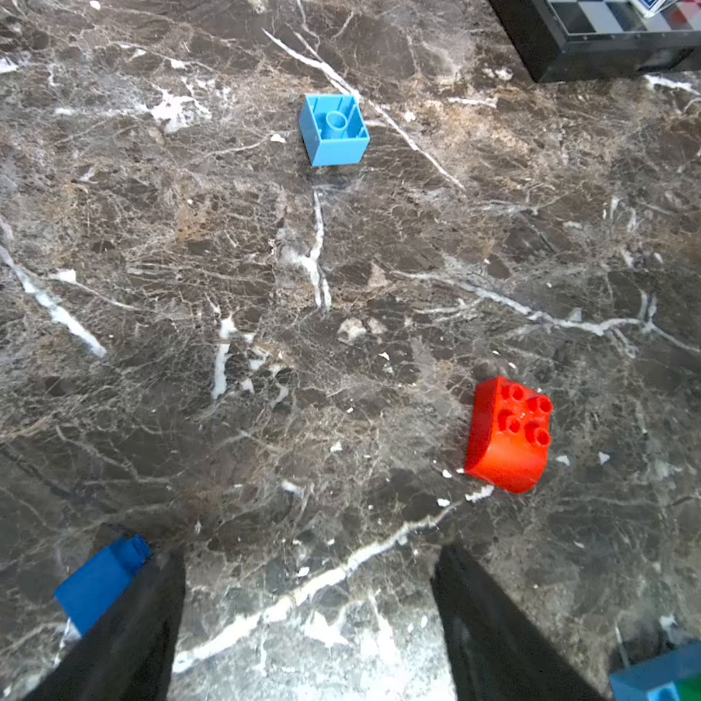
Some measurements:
How deep is the light blue brick at (333,128) relative to the fingertips, in the gripper's pointing direction? Measure in meters. Use a full sentence.
=> Depth-wise, along the approach, the light blue brick at (333,128) lies in front of the fingers by 0.192 m.
If the gripper were to line up with the light blue brick at (333,128), would it shift left or right? Use a full sentence.
=> Aligning the TCP with the light blue brick at (333,128) requires a shift to the right.
Which direction, left or right, aligns the end effector with the curved red brick at (510,433)? Use a full sentence.
=> The lateral correction needed for the curved red brick at (510,433) is to the right.
Estimate the vertical offset, in the gripper's frame, from the end-effector axis to the light blue brick at (333,128). Measure in meters. Use a full sentence.
=> Seen from the wrist camera, the light blue brick at (333,128) sits off the gripper axis vertically, at 0.087 m up.
Checking: how far is the curved red brick at (510,433) from my camera right now? Measure in meters. Use a full sentence.
=> Seen from the camera, the curved red brick at (510,433) lies at a depth of 0.191 m.
